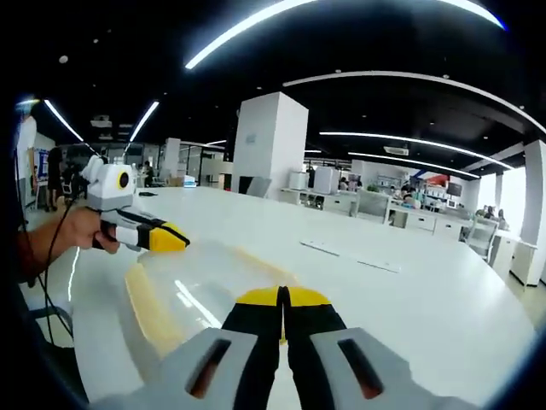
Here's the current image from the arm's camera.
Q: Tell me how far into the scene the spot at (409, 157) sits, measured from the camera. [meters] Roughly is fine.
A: 5.36
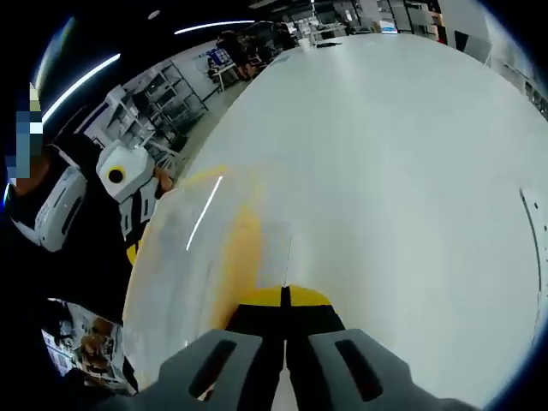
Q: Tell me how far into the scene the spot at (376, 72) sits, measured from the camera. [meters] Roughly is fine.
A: 0.31
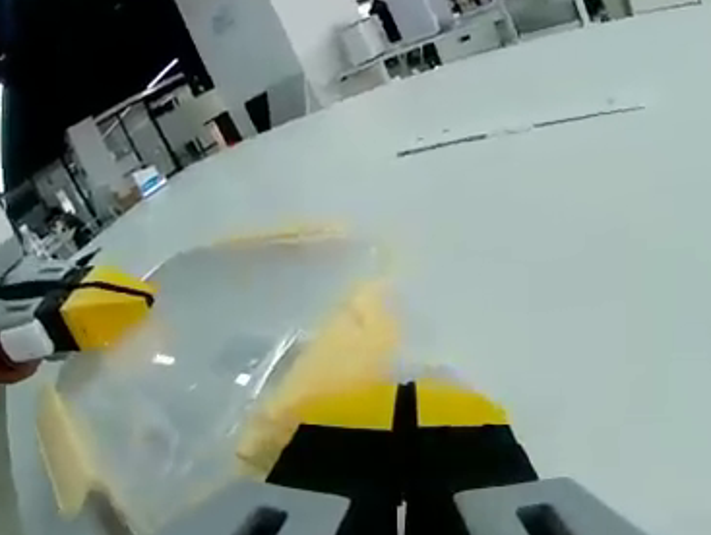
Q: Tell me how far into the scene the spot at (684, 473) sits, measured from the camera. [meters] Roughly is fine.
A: 0.09
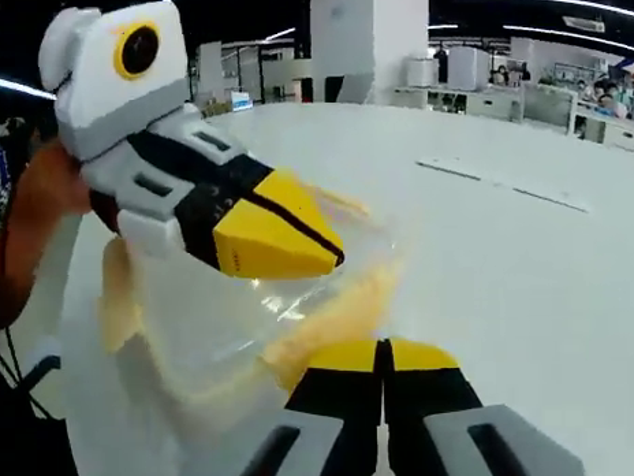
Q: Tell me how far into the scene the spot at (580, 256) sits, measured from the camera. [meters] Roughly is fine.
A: 0.20
